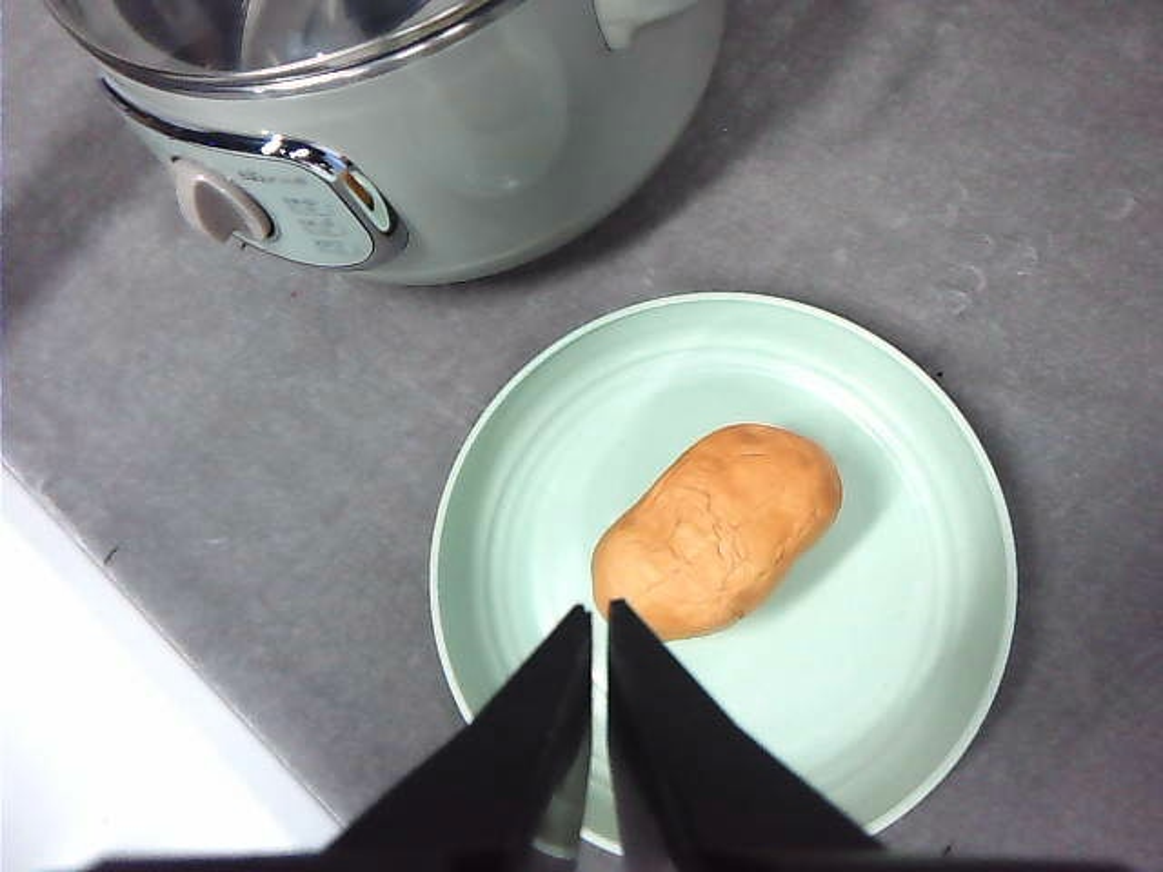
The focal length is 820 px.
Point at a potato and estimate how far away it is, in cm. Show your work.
Pixel: (720, 527)
Edges: (659, 478), (772, 591)
Size in pixels = sqrt((772 - 659)**2 + (591 - 478)**2) = 160 px
Physical size ~ 5.0 cm
Distance from the camera = focal length * physical size / size in pixels = 820 * 5.0 / 160 = 25.6 cm
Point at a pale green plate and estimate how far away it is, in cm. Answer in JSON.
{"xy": [862, 673], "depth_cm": 28.2}
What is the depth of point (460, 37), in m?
0.243
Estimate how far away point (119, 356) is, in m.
0.399
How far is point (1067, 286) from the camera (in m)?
0.315
